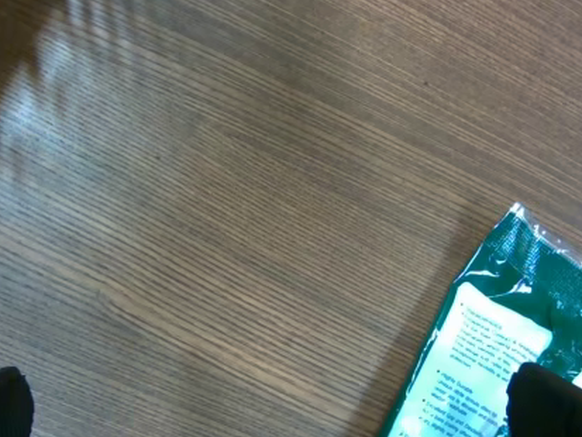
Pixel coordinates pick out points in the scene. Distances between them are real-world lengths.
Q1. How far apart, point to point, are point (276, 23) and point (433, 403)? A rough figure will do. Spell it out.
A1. one hundred ninety-eight millimetres

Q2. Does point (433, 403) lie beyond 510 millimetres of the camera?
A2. no

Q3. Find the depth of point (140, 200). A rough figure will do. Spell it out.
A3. two hundred six millimetres

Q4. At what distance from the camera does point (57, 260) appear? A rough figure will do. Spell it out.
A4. one hundred ninety-seven millimetres

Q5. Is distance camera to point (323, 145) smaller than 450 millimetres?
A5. yes

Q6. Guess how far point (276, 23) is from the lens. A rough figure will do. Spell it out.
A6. two hundred twenty-seven millimetres

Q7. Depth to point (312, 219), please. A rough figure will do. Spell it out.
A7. two hundred twenty-two millimetres

